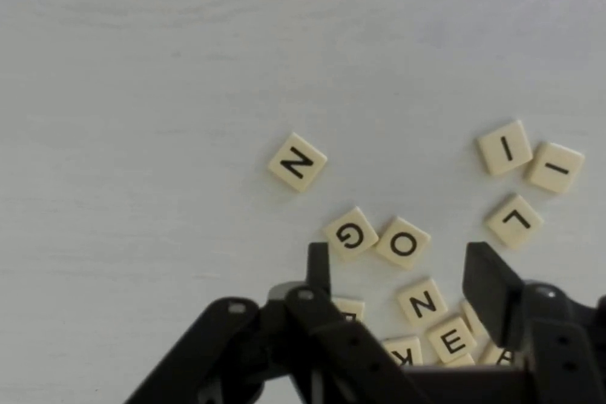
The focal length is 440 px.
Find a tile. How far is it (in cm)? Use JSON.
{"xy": [296, 163], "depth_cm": 18.7}
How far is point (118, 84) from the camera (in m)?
0.178
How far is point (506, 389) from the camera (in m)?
0.090
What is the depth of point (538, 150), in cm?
18.8
